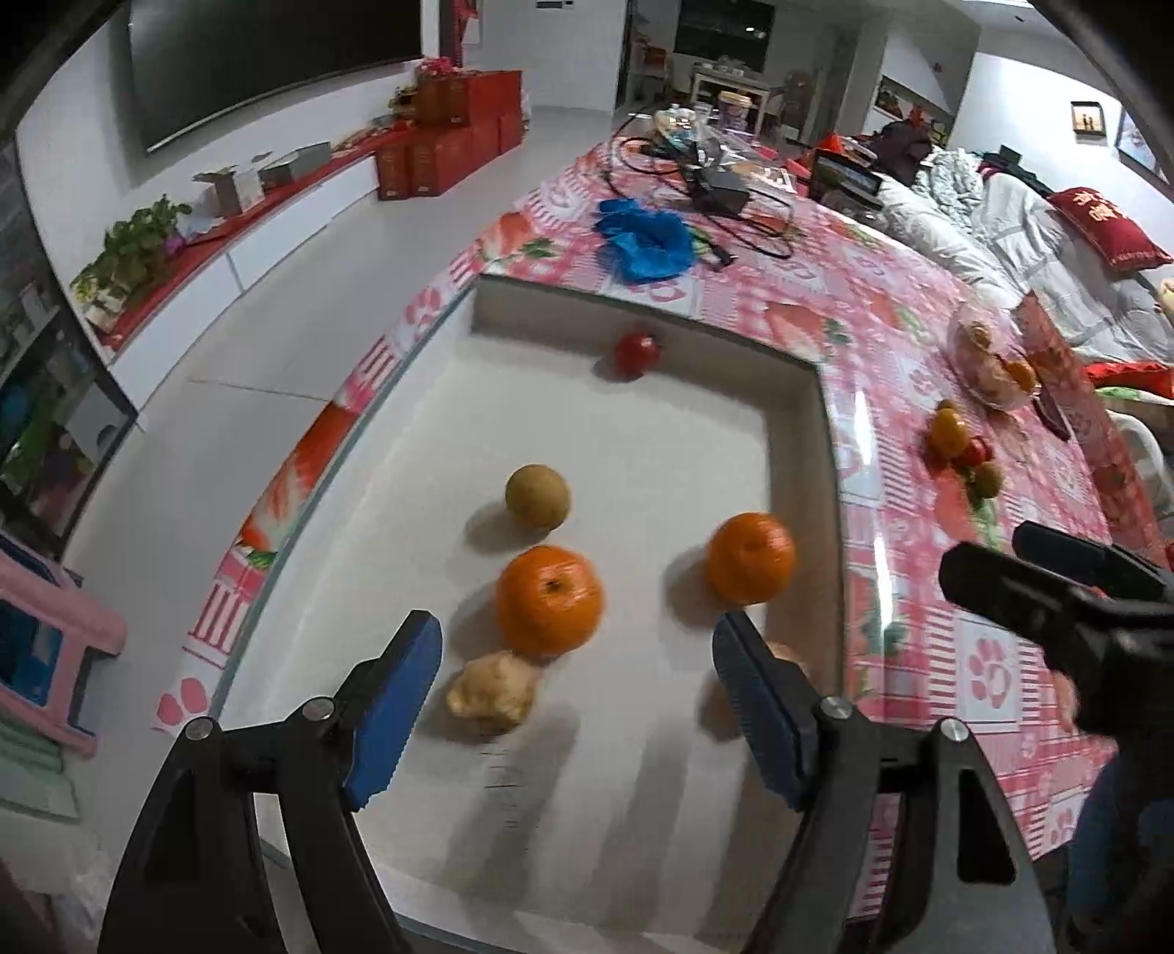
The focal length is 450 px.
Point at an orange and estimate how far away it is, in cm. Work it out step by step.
Pixel: (548, 591)
Edge pixels: (550, 545), (550, 654)
Size in the image = 654 - 545 = 109 px
Real size ~ 3.7 cm
Distance from the camera = focal length * real size / size in the image = 450 * 3.7 / 109 = 15.3 cm
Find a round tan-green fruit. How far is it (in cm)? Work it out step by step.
Pixel: (536, 492)
Edge pixels: (505, 491), (570, 502)
Size in the image = sqrt((570 - 505)**2 + (502 - 491)**2) = 66 px
Real size ~ 2.5 cm
Distance from the camera = focal length * real size / size in the image = 450 * 2.5 / 66 = 17.0 cm
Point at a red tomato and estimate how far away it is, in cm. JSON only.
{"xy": [637, 352], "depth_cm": 23.5}
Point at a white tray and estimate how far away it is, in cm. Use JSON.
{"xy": [621, 823], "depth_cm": 13.0}
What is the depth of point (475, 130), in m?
1.70
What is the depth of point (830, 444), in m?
0.19
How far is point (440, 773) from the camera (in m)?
0.14
